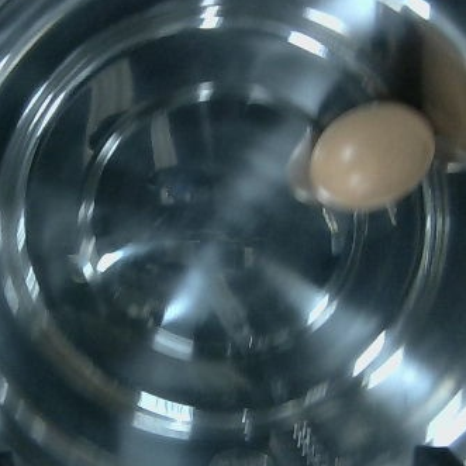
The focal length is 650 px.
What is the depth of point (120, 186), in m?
0.30
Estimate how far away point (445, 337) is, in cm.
26.5
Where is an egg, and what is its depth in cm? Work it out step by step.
Pixel: (372, 154)
Edge pixels: (290, 177), (433, 141)
Span in pixels = √((433 - 290)² + (177 - 141)²) = 147 px
Physical span ≈ 6.3 cm
Distance = focal length · physical span / span in pixels = 650 · 6.3 / 147 = 27.9 cm
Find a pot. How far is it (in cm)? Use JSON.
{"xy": [213, 361], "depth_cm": 30.8}
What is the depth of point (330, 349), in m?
0.30
